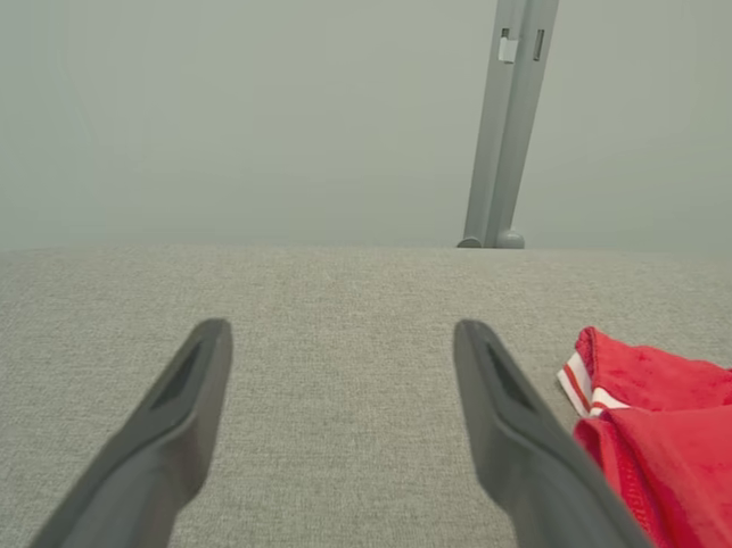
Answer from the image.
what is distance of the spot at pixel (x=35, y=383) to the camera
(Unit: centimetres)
roughly 28.5 cm
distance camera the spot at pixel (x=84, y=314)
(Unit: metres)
roughly 0.344 m
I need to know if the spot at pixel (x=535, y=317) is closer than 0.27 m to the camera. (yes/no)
no
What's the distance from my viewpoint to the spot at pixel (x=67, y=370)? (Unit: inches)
roughly 11.6 in
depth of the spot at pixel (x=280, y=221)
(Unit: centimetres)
roughly 75.9 cm
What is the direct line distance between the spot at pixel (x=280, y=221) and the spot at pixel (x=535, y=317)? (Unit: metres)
roughly 0.468 m
